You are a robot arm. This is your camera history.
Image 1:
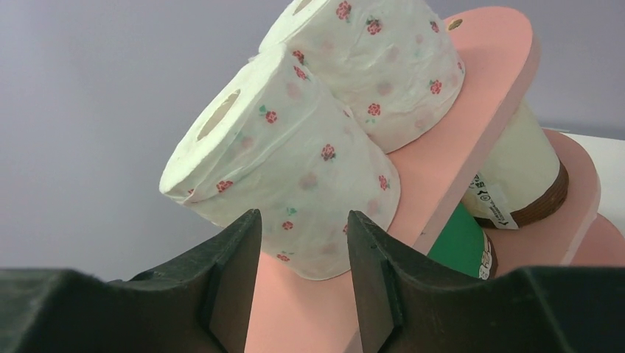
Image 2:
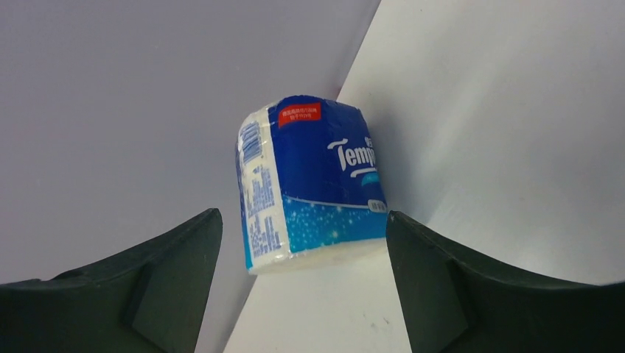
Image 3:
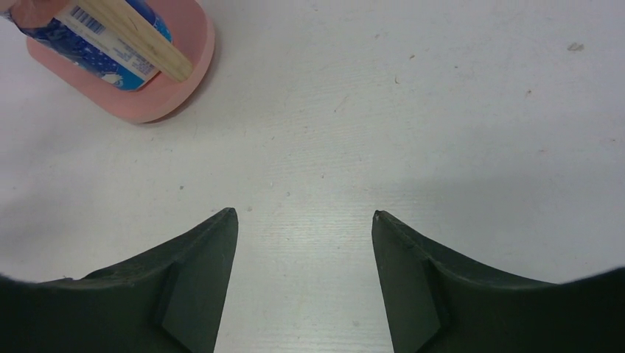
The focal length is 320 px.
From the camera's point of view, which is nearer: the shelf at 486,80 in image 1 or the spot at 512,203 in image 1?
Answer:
Checking the shelf at 486,80 in image 1 against the spot at 512,203 in image 1, the one with less depth is the shelf at 486,80 in image 1.
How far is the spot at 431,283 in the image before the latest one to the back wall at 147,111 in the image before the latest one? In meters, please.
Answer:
The distance of the spot at 431,283 in the image before the latest one from the back wall at 147,111 in the image before the latest one is about 0.248 metres.
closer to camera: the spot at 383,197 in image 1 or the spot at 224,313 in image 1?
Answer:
Measured from the camera, the closer of the spot at 383,197 in image 1 and the spot at 224,313 in image 1 is the spot at 224,313 in image 1.
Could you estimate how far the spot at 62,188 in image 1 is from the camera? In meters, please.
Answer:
The distance between the lens and the spot at 62,188 in image 1 is 0.448 metres.
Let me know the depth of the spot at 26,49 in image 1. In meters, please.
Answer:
Relative to the camera, the spot at 26,49 in image 1 sits at a depth of 0.396 metres.
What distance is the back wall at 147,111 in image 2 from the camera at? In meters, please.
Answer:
The distance between the lens and the back wall at 147,111 in image 2 is 0.257 metres.
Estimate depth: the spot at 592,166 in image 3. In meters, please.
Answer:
Looking through the camera, the spot at 592,166 in image 3 is about 0.237 metres away.
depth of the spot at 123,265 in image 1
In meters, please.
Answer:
The distance from the camera to the spot at 123,265 in image 1 comes out to 0.511 metres.
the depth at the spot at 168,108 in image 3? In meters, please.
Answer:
The camera sees the spot at 168,108 in image 3 at a depth of 0.376 metres.
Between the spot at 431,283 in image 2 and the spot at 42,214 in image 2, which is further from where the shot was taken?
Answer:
Seen from the camera, of the spot at 42,214 in image 2 and the spot at 431,283 in image 2 the further one is the spot at 42,214 in image 2.
